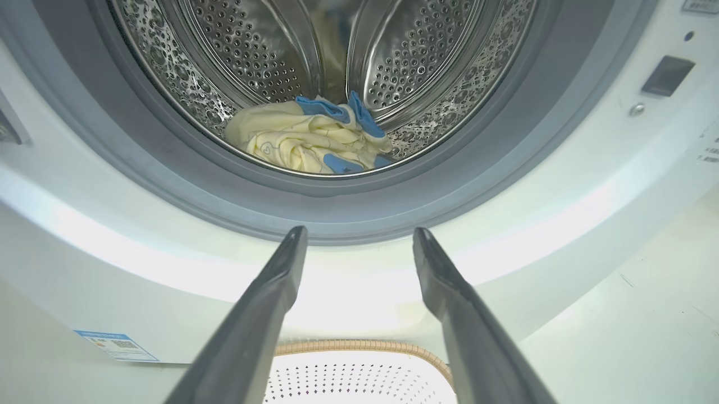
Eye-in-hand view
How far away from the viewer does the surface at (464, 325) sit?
0.064 meters
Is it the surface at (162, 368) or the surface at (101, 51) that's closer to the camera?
The surface at (101, 51)
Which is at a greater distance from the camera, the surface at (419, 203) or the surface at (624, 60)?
The surface at (419, 203)
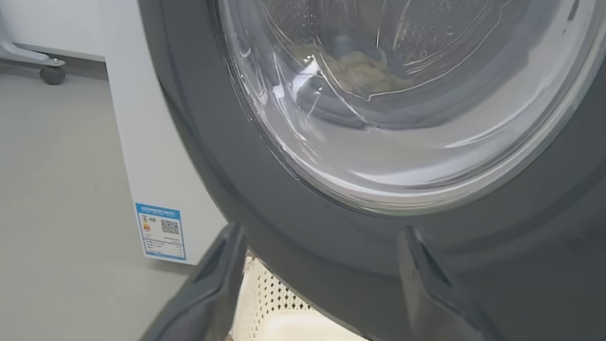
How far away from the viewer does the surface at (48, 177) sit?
0.812 meters
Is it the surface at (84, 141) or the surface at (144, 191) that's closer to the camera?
The surface at (144, 191)
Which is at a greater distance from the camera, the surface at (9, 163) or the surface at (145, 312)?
The surface at (9, 163)
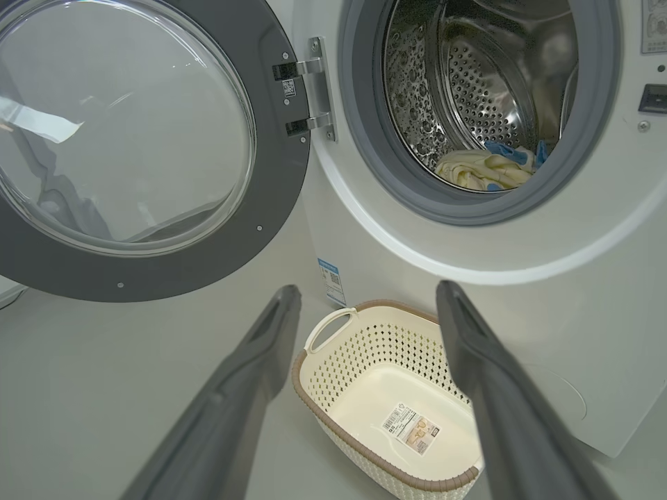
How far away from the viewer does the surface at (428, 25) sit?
0.614 meters
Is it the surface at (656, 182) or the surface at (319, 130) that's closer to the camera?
The surface at (656, 182)
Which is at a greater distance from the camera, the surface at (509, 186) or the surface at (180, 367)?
The surface at (180, 367)
